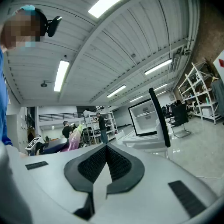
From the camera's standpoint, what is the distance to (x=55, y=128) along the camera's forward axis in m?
3.53

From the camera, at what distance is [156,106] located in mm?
445

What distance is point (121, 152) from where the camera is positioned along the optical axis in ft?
0.27

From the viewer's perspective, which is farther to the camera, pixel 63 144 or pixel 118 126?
pixel 118 126

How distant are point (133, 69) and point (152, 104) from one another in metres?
2.08

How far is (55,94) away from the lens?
225.3 cm

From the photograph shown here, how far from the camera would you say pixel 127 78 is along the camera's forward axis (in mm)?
2997

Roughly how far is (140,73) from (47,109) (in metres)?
5.95

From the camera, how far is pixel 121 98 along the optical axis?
5.10 meters

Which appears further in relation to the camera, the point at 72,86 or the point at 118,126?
the point at 118,126

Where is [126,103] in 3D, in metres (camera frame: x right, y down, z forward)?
(1.236, -0.714, 5.473)

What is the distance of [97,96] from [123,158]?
390.7 centimetres

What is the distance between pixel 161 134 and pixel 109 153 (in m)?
0.53

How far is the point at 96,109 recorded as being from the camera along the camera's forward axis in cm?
510.5

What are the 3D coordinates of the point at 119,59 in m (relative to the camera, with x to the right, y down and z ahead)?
(0.260, -1.687, 1.777)

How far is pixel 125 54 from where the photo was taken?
1.64 meters

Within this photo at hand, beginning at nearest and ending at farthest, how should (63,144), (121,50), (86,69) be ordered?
1. (63,144)
2. (121,50)
3. (86,69)
